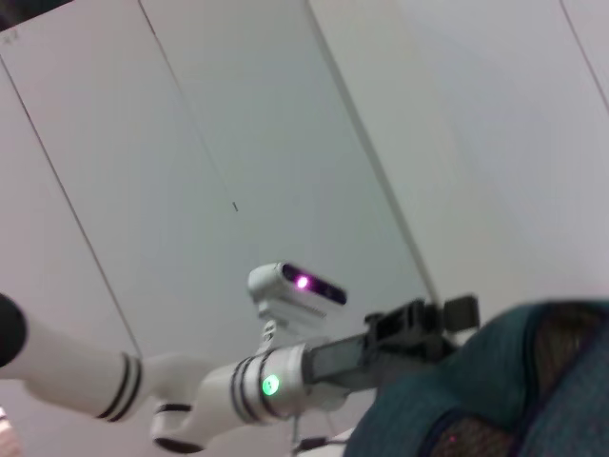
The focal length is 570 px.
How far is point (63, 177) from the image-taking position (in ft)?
4.642

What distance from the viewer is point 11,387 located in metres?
1.421

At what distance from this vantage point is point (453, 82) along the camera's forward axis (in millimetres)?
884

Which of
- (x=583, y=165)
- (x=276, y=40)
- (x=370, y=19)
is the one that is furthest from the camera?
(x=276, y=40)

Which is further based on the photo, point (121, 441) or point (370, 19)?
point (121, 441)

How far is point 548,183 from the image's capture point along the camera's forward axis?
76.5cm

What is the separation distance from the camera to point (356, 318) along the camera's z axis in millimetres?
1435

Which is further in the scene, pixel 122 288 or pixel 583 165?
pixel 122 288

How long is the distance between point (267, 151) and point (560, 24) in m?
0.877

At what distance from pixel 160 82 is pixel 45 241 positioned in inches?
18.87

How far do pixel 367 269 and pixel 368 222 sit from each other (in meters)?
0.118

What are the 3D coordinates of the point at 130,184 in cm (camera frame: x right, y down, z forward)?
(-44.1, -11.3, 141.7)

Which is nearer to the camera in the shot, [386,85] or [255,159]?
[386,85]

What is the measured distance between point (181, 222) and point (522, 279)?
0.821 m

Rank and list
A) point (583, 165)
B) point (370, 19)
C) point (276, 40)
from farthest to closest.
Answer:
point (276, 40)
point (370, 19)
point (583, 165)

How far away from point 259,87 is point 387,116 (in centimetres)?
36.7

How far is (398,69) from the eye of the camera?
3.464ft

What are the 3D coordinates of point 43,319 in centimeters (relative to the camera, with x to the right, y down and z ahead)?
(-65.9, 22.0, 143.3)

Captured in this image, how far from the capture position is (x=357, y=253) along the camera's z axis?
1424 millimetres

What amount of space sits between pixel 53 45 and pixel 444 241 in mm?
1031

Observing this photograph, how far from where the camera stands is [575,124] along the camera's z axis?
0.665 meters

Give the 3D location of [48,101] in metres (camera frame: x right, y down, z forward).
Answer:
(-0.635, -0.312, 1.406)

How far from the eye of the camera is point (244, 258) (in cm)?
142.6
